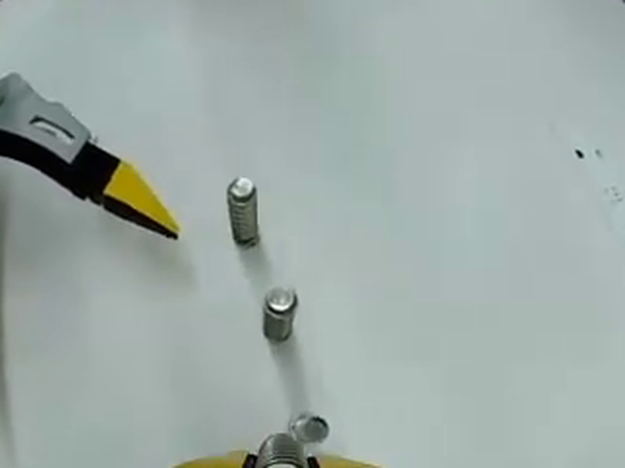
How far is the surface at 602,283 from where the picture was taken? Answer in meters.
0.272 m.
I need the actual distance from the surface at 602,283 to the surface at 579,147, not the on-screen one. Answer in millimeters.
142 mm.
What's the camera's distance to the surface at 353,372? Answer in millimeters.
223 mm.
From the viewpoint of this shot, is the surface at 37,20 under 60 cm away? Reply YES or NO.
YES.
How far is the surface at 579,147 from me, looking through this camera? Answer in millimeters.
337 mm.
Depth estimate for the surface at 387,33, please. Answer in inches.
14.6 in.
